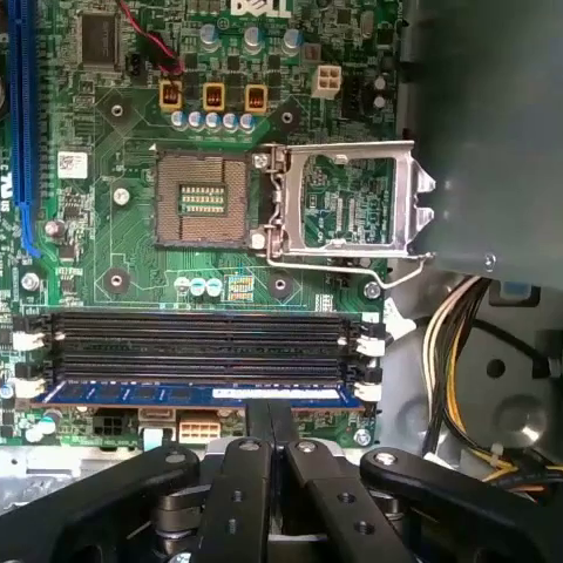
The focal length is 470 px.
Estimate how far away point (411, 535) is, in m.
0.10
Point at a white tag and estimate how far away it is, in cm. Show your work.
Position in the image: (73, 163)
Edge pixels: (58, 165), (87, 165)
Span in the image = 87 − 58 = 29 px
Physical span ≈ 1.3 cm
Depth = focal length × physical span / span in the image = 470 × 1.3 / 29 = 21.1 cm
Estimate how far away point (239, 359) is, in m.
0.21
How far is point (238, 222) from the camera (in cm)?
21.0
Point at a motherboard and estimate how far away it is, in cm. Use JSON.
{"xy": [101, 263], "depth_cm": 21.1}
